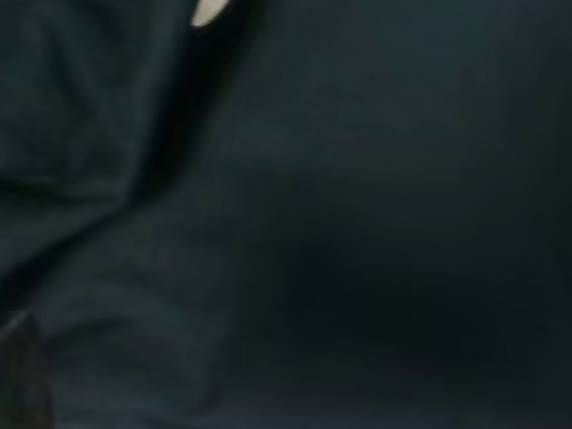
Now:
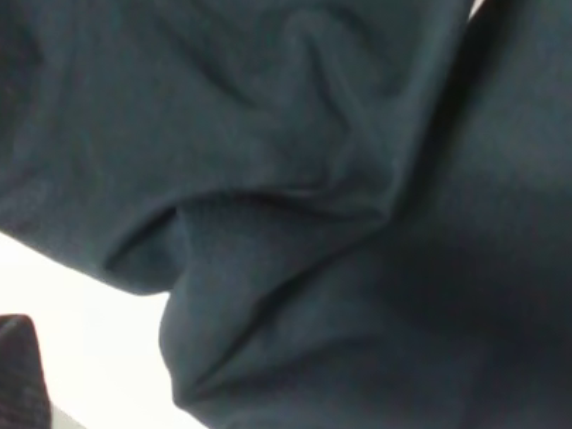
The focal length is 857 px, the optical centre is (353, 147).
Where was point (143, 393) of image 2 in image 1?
out of view
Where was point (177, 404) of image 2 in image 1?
out of view
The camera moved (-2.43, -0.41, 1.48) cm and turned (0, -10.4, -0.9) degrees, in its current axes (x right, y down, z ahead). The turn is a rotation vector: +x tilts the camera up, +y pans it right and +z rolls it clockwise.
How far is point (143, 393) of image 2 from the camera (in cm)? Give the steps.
Same point in image 1: out of view, so can't triangulate
Depth ≈ 20.7 cm
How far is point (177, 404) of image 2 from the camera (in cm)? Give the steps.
Same point in image 1: out of view, so can't triangulate
Depth ≈ 20.5 cm
